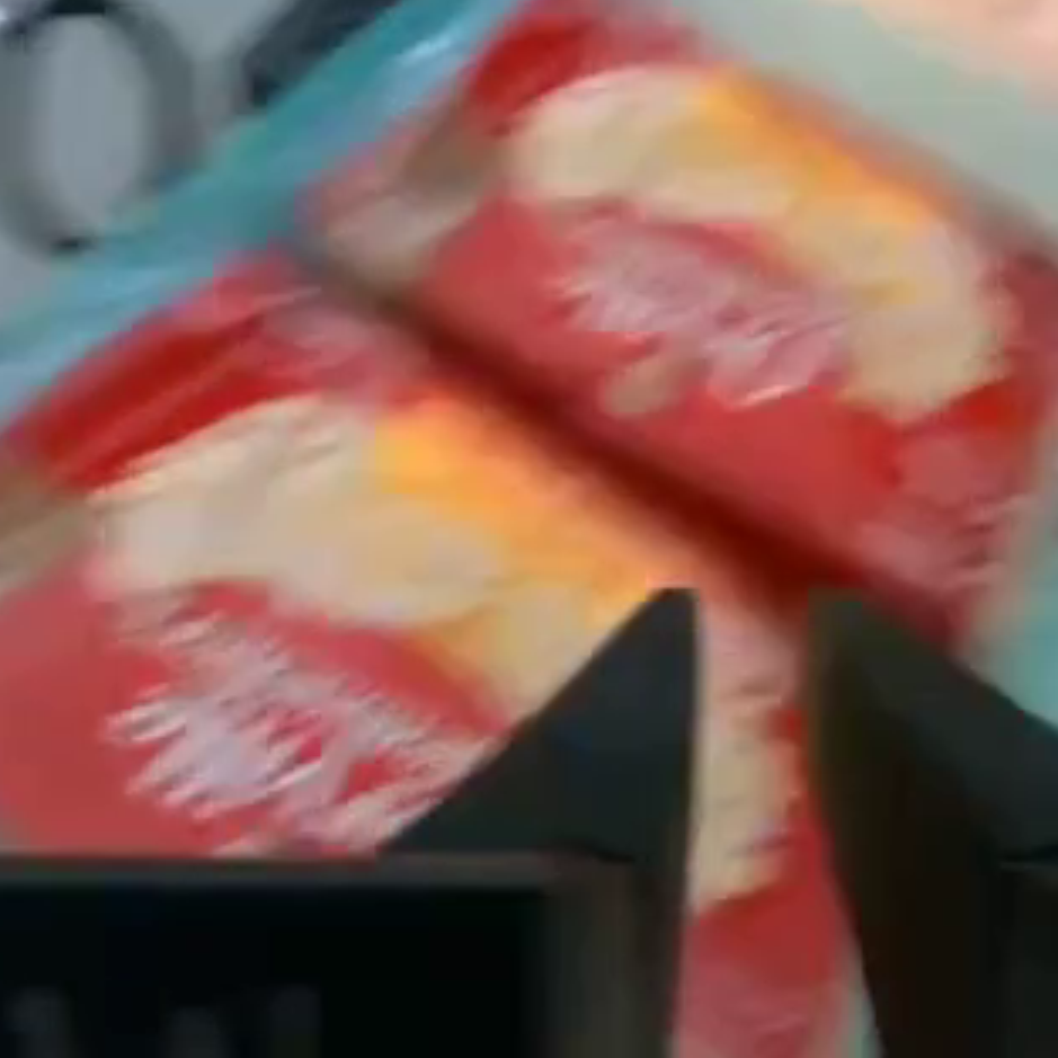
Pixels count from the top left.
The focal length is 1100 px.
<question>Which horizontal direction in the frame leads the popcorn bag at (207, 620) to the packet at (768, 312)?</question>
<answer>right</answer>
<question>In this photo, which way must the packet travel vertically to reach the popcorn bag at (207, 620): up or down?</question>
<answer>down</answer>
